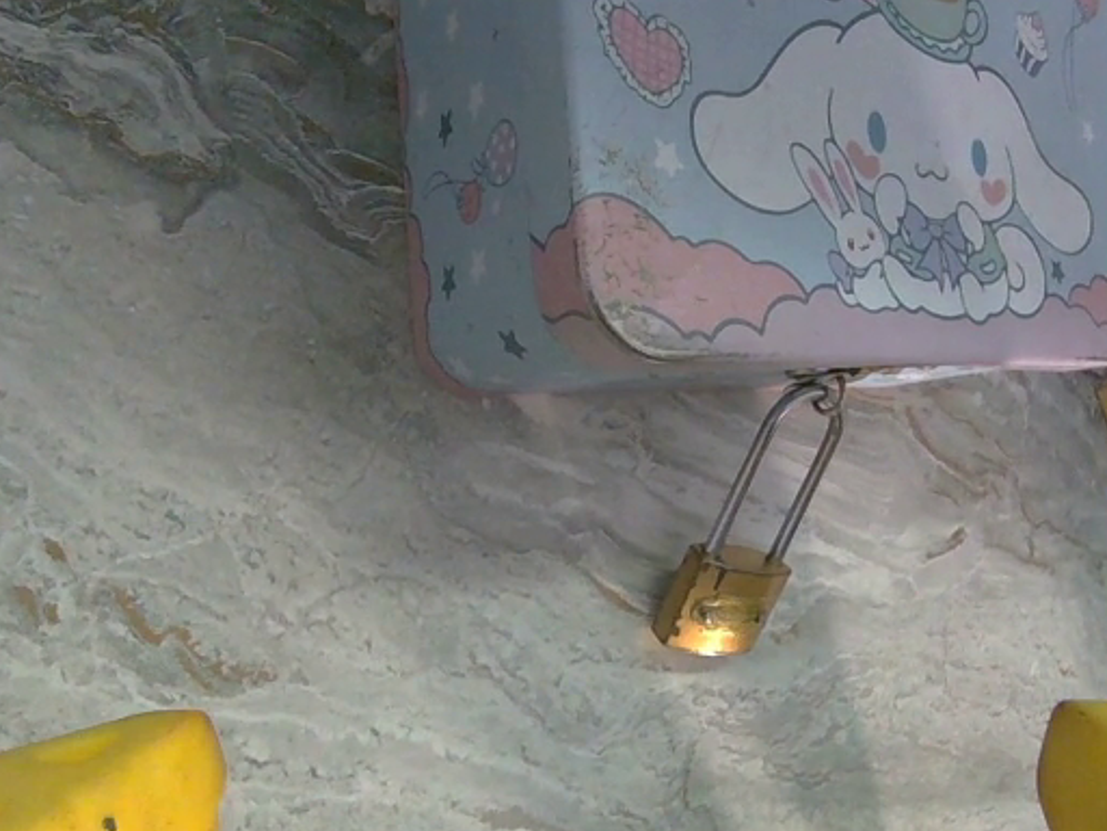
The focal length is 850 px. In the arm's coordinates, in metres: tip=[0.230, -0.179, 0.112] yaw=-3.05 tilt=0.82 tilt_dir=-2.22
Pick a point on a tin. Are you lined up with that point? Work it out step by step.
Tin: at (563, 135)
Going straight down, the gripper lands at: (341, 656)
Gap right in the picture ≈ 0.007 m
Gap up in the picture ≈ 0.084 m
Picture right, in the arm's axes = (cos(yaw), sin(yaw)) = (cos(-3.05), sin(-3.05)) = (-0.996, -0.091)
Picture up, in the arm's axes = (-sin(yaw), cos(yaw)) = (0.091, -0.996)
Move = gap right * picture right + gap up * picture up = 0.007 * (-0.996, -0.091) + 0.084 * (0.091, -0.996) = (0.001, -0.084) m
Goal = tip + move = (0.230, -0.179) + (0.001, -0.084) = (0.231, -0.263) m
Length of the move = sqrt(0.001^2 + (-0.084)^2) = 0.084 m
Lined up (within 0.02 m)? 0.084 >= 0.02, so no
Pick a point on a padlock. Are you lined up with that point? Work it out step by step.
Padlock: at (723, 596)
Going straight down, the gripper lands at: (341, 656)
Gap right in the picture ≈ 0.087 m
Gap up in the picture ≈ 0.010 m
Picture right, in the arm's axes = (cos(yaw), sin(yaw)) = (cos(-3.05), sin(-3.05)) = (-0.996, -0.091)
Picture up, in the arm's axes = (-sin(yaw), cos(yaw)) = (0.091, -0.996)
Move = gap right * picture right + gap up * picture up = 0.087 * (-0.996, -0.091) + 0.010 * (0.091, -0.996) = (-0.086, -0.018) m
Goal = tip + move = (0.230, -0.179) + (-0.086, -0.018) = (0.144, -0.197) m
Length of the move = sqrt((-0.086)^2 + (-0.018)^2) = 0.088 m
Lined up (within 0.02 m)? 0.088 >= 0.02, so no
